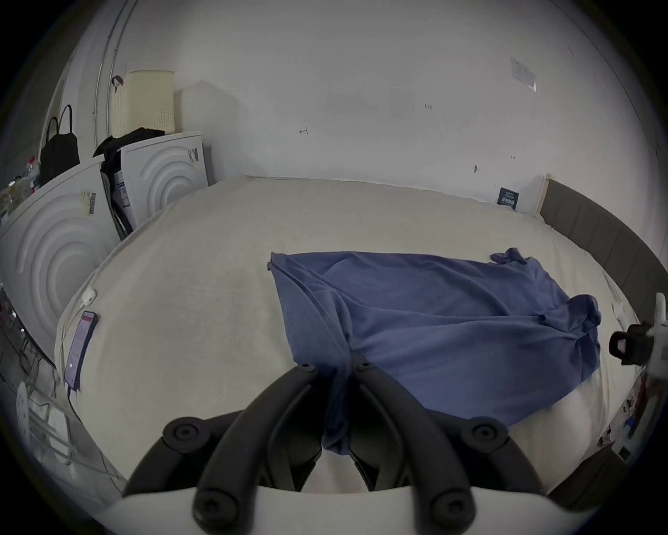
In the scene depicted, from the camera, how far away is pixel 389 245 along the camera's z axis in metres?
0.384

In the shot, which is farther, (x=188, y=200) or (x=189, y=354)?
(x=188, y=200)

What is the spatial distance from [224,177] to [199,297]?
44.95 inches

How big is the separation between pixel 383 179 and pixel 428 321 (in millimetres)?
972

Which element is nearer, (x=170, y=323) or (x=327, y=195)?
(x=170, y=323)

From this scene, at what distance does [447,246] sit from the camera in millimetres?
396

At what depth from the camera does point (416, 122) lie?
78.3cm

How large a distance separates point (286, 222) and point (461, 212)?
0.616 m

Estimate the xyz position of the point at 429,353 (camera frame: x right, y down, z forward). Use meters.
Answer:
(0.094, 0.084, 0.169)

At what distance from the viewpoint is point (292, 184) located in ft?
2.559

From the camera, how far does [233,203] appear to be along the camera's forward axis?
22.81 inches

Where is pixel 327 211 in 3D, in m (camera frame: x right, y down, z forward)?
(-0.018, -0.155, 0.524)

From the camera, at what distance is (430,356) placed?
0.548ft

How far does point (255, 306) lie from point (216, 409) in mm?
143

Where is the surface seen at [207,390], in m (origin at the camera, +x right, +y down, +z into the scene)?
(-0.135, 0.130, 0.155)

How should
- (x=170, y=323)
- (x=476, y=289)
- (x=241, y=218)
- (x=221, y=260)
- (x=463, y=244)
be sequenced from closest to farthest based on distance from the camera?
(x=170, y=323), (x=476, y=289), (x=221, y=260), (x=463, y=244), (x=241, y=218)

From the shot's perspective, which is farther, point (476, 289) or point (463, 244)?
point (463, 244)

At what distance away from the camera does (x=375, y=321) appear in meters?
0.199

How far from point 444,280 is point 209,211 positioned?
65.8cm

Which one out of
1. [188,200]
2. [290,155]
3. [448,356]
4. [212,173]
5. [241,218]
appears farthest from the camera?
[212,173]

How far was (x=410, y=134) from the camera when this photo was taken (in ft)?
2.710

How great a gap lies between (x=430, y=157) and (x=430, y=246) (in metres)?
0.799

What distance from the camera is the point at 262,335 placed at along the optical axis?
21.7 cm
